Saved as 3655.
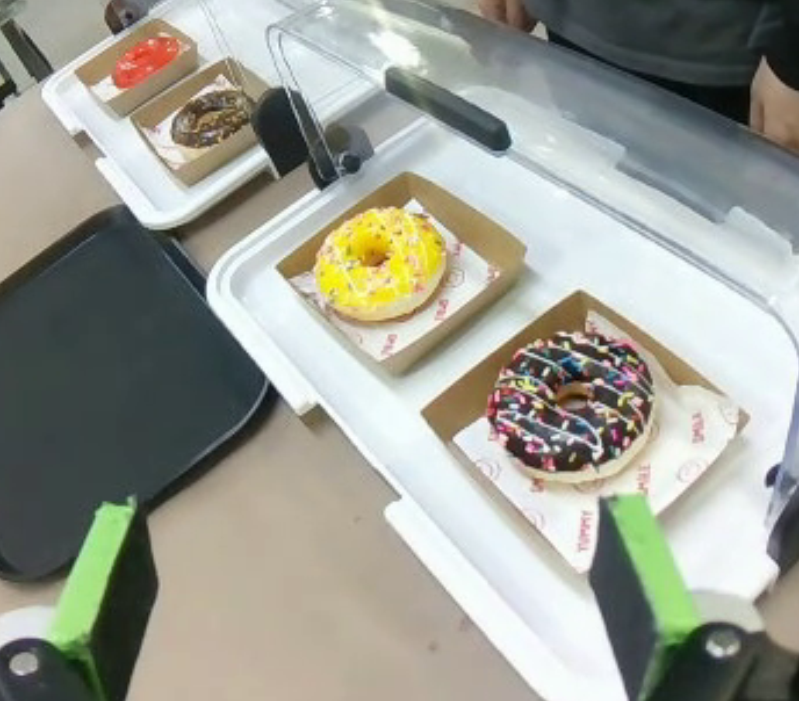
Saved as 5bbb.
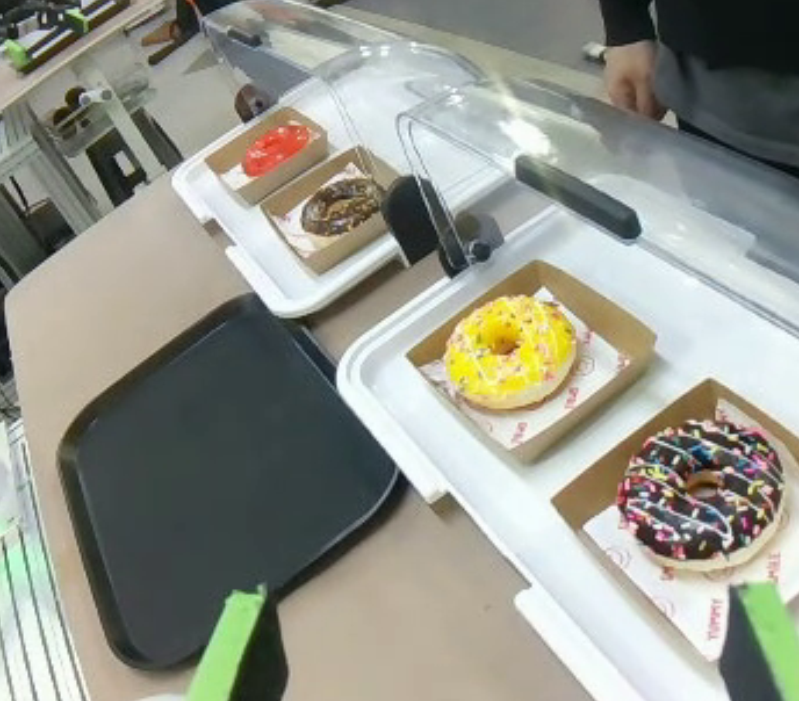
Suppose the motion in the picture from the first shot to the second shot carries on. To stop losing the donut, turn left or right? right
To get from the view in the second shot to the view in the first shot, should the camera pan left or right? right
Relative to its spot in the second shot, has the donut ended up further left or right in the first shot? left
